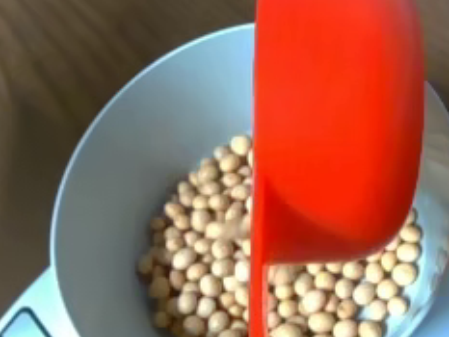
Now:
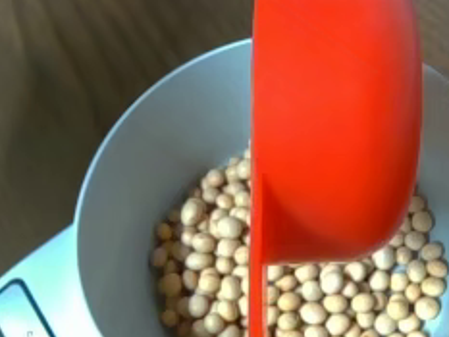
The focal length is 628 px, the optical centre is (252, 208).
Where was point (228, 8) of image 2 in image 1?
[193, 14]
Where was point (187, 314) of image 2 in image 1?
[178, 313]
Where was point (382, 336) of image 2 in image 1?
[361, 304]
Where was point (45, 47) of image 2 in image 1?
[27, 83]
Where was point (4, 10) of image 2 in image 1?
out of view
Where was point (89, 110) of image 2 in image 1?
[75, 136]
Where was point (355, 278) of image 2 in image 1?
hidden
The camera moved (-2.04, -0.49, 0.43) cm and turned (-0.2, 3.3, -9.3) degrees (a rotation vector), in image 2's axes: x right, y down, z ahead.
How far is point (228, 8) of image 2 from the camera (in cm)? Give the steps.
In image 1: (193, 14)
Lens distortion: small
Without the rotation = (193, 14) rotated by (0.2, -3.3, 9.3) degrees = (189, 1)
Shift in x = 189 - 228 = -39 px
Pixels from centre = 189 - 252 = -63 px
Depth = (focal length · move right - pixels from centre · move ahead) / shift = (628 · (-2.04) - (-63) · 0.43) / (-39) = (-1281.12 - (-27.09)) / (-39) = -1254.03 / (-39) = 32.2 cm
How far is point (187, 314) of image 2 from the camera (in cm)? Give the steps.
In image 1: (178, 313)
Lens distortion: small
Without the rotation = (178, 313) rotated by (0.2, -3.3, 9.3) degrees = (125, 295)
Shift in x = 125 - 187 = -62 px
Pixels from centre = 125 - 252 = -127 px
Depth = (focal length · move right - pixels from centre · move ahead) / shift = (628 · (-2.04) - (-127) · 0.43) / (-62) = (-1281.12 - (-54.61)) / (-62) = -1226.51 / (-62) = 19.8 cm
